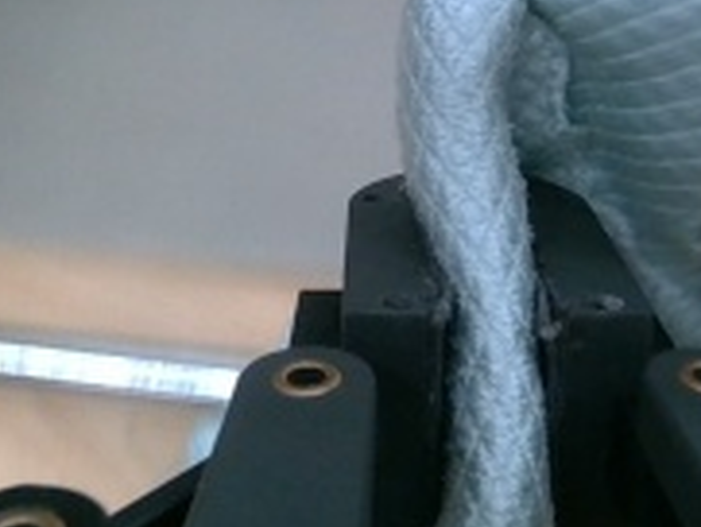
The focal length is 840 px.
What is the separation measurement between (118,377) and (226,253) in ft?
0.105

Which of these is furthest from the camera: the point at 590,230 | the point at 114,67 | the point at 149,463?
the point at 114,67

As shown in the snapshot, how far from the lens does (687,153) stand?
3.76 inches

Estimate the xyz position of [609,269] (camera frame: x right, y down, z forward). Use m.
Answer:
(0.025, 0.001, 0.081)

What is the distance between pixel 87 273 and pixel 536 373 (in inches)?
4.42

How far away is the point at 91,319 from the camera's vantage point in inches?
6.40

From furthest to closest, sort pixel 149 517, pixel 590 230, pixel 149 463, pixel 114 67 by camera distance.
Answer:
pixel 114 67 → pixel 149 463 → pixel 590 230 → pixel 149 517

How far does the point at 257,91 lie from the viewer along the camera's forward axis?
0.649 ft

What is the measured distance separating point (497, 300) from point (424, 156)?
0.018m

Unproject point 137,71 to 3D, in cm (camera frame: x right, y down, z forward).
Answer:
(-5.1, -4.6, 20.1)

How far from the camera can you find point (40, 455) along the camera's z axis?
14.8 centimetres

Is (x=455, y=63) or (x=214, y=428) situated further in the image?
(x=214, y=428)

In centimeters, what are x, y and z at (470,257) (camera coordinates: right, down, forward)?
(1.2, -0.1, 8.5)

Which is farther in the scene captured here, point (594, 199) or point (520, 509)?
point (594, 199)

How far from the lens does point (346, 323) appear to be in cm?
7.8

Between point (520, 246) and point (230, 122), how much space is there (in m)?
0.118

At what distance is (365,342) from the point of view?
7.8 cm

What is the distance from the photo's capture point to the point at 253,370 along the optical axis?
7.4 cm

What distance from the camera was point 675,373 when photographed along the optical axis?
7.0cm

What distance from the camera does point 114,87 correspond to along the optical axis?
0.199 m

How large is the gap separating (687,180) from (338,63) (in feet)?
0.392

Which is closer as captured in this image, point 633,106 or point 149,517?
point 149,517

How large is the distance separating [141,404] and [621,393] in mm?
99
